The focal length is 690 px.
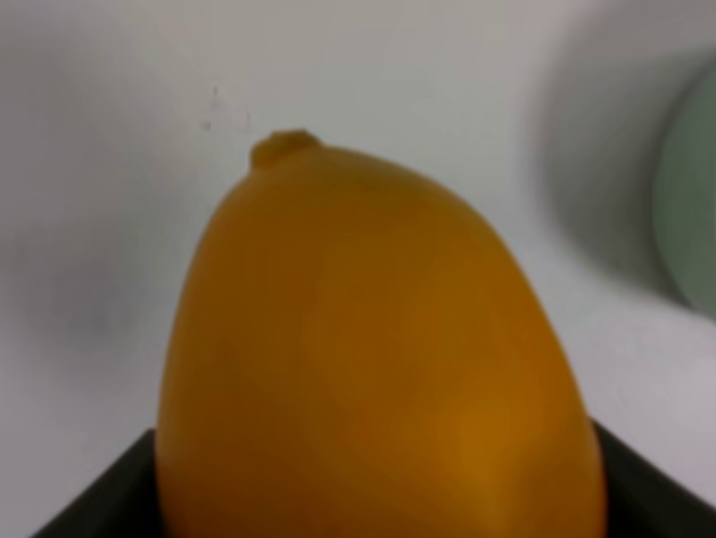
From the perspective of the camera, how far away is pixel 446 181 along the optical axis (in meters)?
0.219

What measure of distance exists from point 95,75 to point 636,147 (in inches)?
6.63

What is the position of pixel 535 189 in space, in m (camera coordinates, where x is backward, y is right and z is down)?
(-0.222, 0.057, -0.025)

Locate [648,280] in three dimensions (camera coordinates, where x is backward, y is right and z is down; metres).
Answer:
(-0.229, 0.095, 0.004)

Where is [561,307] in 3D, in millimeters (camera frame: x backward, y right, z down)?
(-227, 66, 12)

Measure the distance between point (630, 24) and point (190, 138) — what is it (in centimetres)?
14.1

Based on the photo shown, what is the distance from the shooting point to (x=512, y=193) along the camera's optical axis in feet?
0.729

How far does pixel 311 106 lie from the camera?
8.37 inches

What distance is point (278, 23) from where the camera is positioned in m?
0.209

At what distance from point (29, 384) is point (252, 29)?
128 millimetres

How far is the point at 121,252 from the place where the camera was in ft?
0.696

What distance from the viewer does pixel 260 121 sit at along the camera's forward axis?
21.1cm

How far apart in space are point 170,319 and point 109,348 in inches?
0.79

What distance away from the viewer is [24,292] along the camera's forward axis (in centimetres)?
21.1

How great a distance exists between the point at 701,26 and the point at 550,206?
73 mm

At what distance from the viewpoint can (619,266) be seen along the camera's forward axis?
22.7 cm

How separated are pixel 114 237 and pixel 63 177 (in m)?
0.023

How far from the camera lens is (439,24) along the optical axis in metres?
0.215
